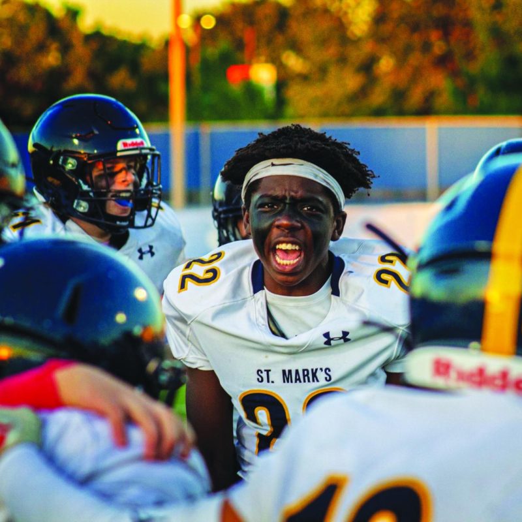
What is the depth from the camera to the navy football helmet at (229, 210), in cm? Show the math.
Opposite edges: (219, 173), (228, 243)
Actual size across the line of sight ≈ 29.1 cm
Size in pixels = sqrt((228 - 219)^2 + (243 - 173)^2) = 71 px
Focal length ≈ 2200 px
Depth = focal length * actual size / size in pixels = 2200 * 29.1 / 71 = 901.7 cm
